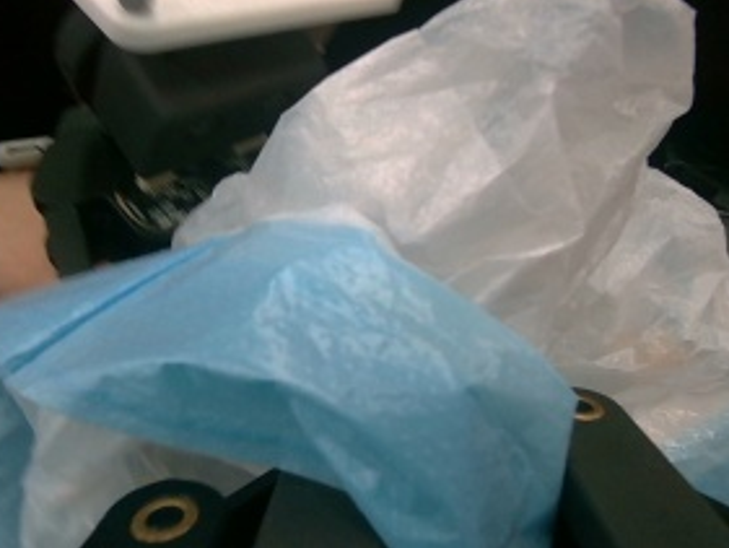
How far is the spot at pixel (592, 458) from where the picture was taken? A rough figure will do.
7 centimeters
Of the two, the spot at pixel (665, 157) and the spot at pixel (411, 505), which one is farther back?
the spot at pixel (665, 157)
Find the distance between the spot at pixel (125, 6) and the camera. A rough figure will do.
11 centimeters
Roughly how far is the spot at pixel (665, 157) from the spot at pixel (592, 458) in the actual scene? A rough figure will do.
173 centimeters
How much farther off is the spot at pixel (133, 24) than the spot at pixel (307, 484)? A rough figure will do.
4 centimeters
What is the true 3D distance from the spot at pixel (156, 146) to the spot at pixel (307, 484)? A rough figure will do.
9 centimeters
From the camera, how far is the spot at pixel (156, 146)? A rough figure will do.
13 centimeters
